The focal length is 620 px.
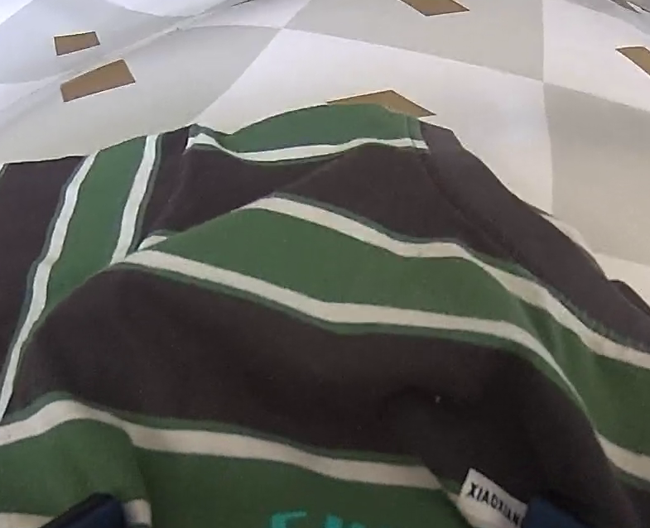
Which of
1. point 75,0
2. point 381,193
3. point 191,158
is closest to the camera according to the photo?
point 381,193

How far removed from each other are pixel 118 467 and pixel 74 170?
0.159 meters

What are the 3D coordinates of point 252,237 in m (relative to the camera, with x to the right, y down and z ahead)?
(-0.021, -0.008, 0.182)

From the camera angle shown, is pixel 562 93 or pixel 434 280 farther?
pixel 562 93

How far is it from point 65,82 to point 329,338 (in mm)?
286

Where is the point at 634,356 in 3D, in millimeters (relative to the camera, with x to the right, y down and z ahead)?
(88, 24, 158)

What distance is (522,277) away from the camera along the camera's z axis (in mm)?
173

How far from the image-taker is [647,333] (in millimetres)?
164

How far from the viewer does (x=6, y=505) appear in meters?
0.139

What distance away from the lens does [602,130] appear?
300mm

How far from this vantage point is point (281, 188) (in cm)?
20.2

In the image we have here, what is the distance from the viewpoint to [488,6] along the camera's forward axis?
0.455 metres

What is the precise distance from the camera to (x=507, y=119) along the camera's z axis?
0.306 m

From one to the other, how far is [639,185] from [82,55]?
490mm

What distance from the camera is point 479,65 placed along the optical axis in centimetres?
37.4

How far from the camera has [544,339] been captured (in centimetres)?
16.0

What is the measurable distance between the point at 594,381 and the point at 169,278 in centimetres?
12.2

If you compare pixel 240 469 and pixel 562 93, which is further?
pixel 562 93

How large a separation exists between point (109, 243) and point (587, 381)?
0.170 metres

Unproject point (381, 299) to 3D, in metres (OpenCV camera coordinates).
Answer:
(0.015, 0.009, 0.165)

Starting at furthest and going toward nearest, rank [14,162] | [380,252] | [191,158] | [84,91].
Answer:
[84,91], [14,162], [191,158], [380,252]

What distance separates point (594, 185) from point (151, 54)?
0.908ft
